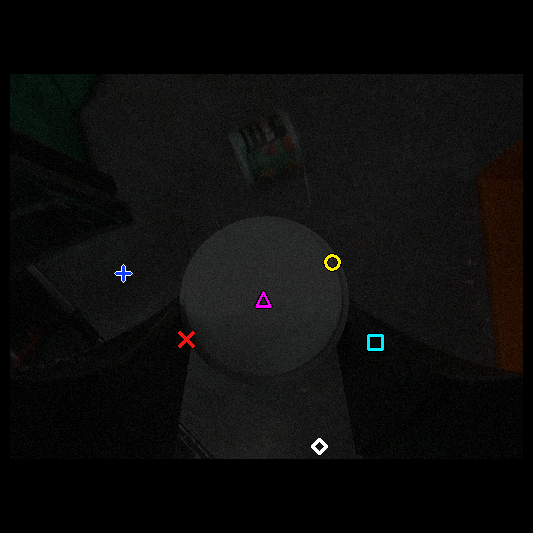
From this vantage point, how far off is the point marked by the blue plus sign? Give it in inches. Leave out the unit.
15.5
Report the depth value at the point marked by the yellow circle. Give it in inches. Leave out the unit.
4.8
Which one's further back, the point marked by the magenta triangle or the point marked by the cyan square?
point marked by the magenta triangle
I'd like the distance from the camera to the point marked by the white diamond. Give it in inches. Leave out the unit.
13.8
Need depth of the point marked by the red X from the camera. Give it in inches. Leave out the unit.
5.1
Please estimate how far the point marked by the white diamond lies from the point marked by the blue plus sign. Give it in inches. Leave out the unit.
12.0
